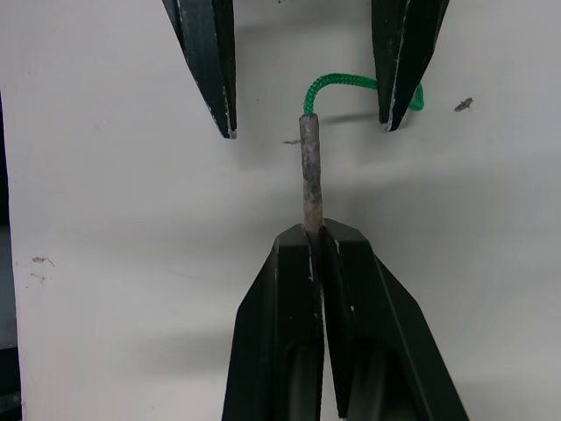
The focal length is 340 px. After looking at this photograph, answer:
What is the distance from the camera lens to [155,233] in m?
0.122

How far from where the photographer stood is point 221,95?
0.295 ft

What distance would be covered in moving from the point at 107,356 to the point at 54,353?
0.062 feet

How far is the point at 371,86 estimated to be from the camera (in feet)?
0.404

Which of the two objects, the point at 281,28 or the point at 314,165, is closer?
the point at 314,165

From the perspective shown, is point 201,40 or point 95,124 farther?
point 95,124

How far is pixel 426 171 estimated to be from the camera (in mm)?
121

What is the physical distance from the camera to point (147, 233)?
122 mm

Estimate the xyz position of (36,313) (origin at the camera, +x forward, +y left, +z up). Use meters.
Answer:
(0.120, 0.087, -0.037)

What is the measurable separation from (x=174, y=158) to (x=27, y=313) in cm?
7.6

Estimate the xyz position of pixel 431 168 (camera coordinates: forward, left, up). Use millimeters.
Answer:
(121, -53, 14)

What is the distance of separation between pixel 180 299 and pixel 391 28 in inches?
4.14

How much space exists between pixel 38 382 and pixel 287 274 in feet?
0.355

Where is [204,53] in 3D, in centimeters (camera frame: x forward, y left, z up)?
(8.5, 1.9, 3.9)

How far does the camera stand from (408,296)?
69 millimetres

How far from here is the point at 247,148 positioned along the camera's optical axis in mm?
123

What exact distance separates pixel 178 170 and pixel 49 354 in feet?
0.258

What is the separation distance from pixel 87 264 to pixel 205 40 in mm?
89

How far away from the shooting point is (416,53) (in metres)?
0.085

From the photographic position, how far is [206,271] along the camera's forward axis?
0.119 meters

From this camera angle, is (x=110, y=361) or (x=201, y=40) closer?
(x=201, y=40)
